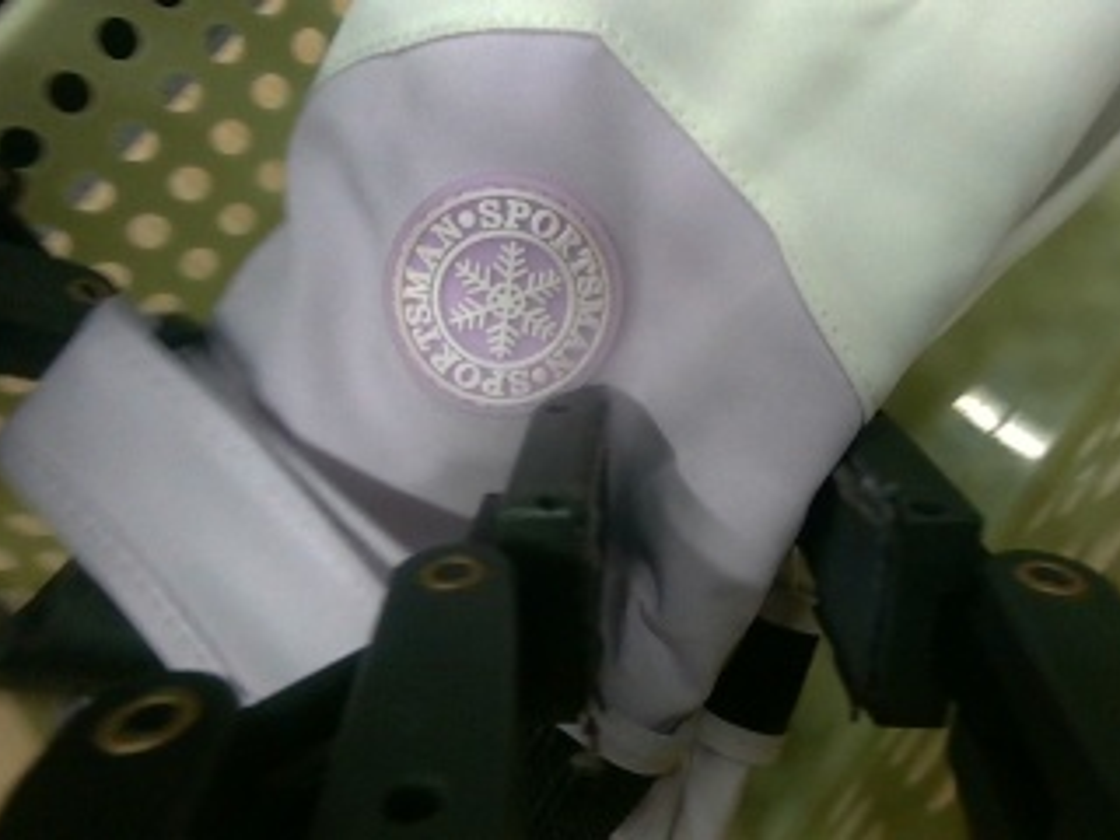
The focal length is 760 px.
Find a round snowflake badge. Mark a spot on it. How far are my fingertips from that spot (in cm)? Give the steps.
Where the fingertips would meet: pixel (689, 463), depth ≈ 11.2 cm
Round snowflake badge: pixel (505, 299), depth ≈ 9.4 cm
Ahead = object depth - fingertip depth = 9.4 - 11.2 = -1.8 cm
Right of the fingertips ≈ -2.4 cm
Down from the fingertips ≈ -2.1 cm
Distance = √(ahead² + right² + down²) = √((-1.8)² + (-2.4)² + (-2.1)²) = 3.7 cm
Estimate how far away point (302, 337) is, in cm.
9.8
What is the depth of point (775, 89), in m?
0.09
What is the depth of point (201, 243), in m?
0.19
